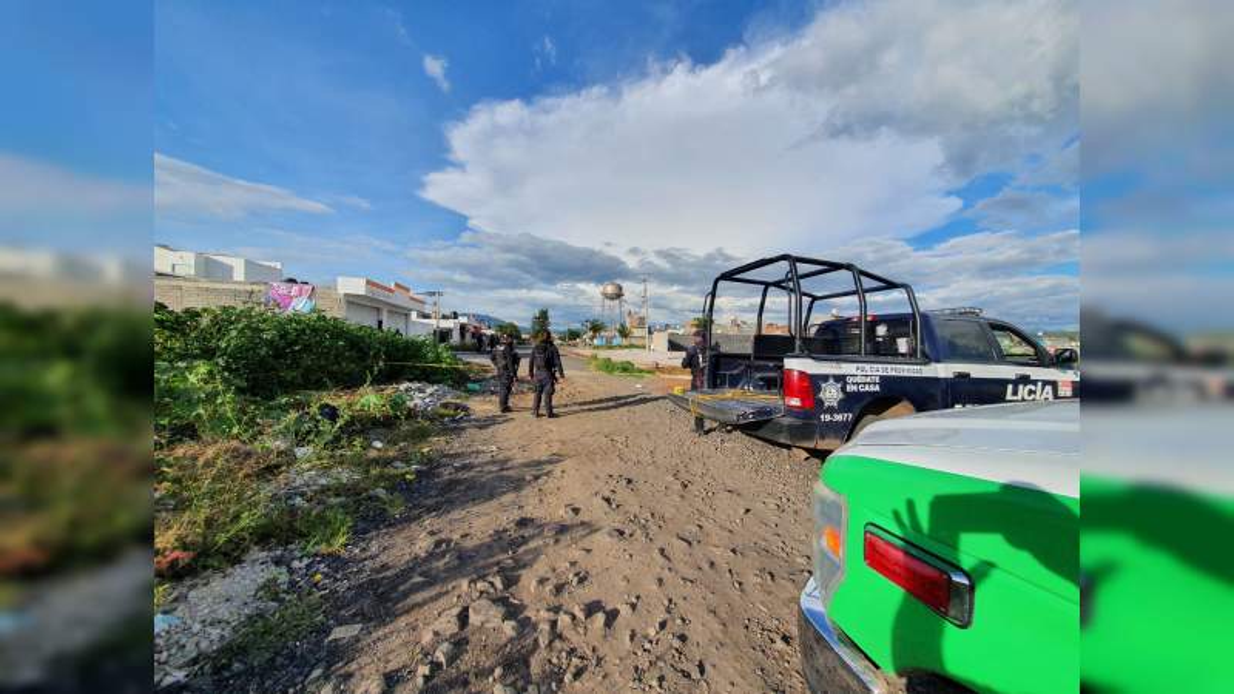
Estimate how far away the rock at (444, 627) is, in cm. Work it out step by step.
Edges: (420, 640), (467, 613)
Physical span ≈ 26.7 cm
Span in pixels = √((467 − 420)² + (640 − 613)²) = 54 px
Focal length ≈ 440 px
Depth = focal length × physical span / span in pixels = 440 × 26.7 / 54 = 217.6 cm
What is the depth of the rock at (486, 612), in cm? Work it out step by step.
Edges: (468, 612), (505, 612)
Physical span ≈ 19.2 cm
Span in pixels = 505 − 468 = 37 px
Depth = focal length × physical span / span in pixels = 440 × 19.2 / 37 = 228.3 cm
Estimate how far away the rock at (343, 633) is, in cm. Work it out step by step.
Edges: (329, 634), (361, 631)
Physical span ≈ 15.7 cm
Span in pixels = √((361 − 329)² + (634 − 631)²) = 32 px
Depth = focal length × physical span / span in pixels = 440 × 15.7 / 32 = 215.9 cm
